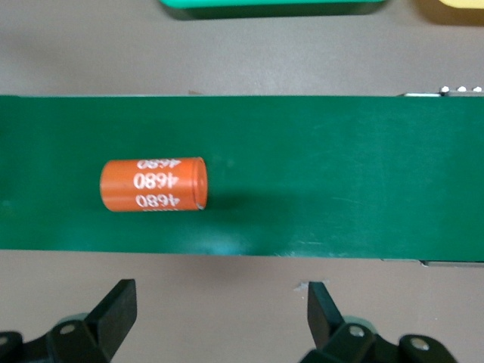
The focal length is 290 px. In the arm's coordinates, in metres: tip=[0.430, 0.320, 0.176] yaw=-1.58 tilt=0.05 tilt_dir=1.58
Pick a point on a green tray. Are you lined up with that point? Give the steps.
Green tray: at (320, 177)
Going straight down, the gripper lands at: (237, 232)
Offset right in the image ≈ 0.076 m
Offset up in the image ≈ 0.052 m
Image right, in the arm's axes = (cos(yaw), sin(yaw)) = (cos(-1.58), sin(-1.58)) = (-0.009, -1.000)
Image up, in the arm's axes = (-sin(yaw), cos(yaw)) = (1.000, -0.009)
Move = offset right × image right + offset up × image up = 0.076 × (-0.009, -1.000) + 0.052 × (1.000, -0.009) = (0.051, -0.076) m
Target = tip + move = (0.430, 0.320) + (0.051, -0.076) = (0.481, 0.244) m
Length of the move = √(0.051² + (-0.076)²) = 0.092 m
Lined up (within 0.02 m)? 0.092 ≥ 0.02, so no
